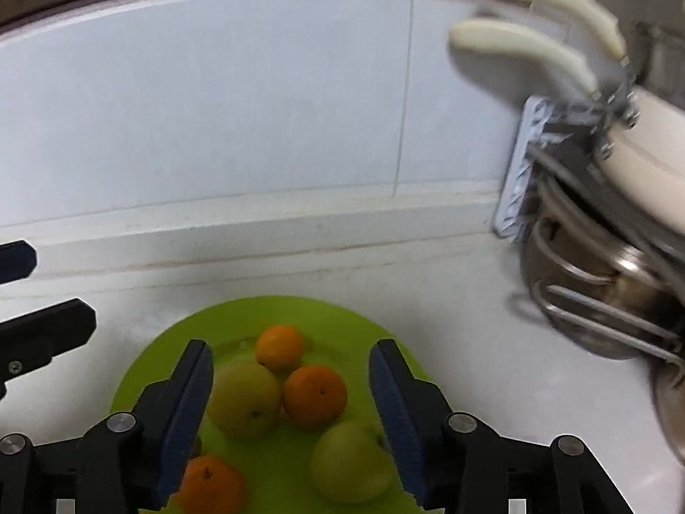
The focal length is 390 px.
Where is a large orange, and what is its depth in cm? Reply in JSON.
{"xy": [315, 394], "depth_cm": 22.5}
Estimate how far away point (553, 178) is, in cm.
28.0
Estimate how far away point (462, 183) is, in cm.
38.3
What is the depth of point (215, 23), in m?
0.261
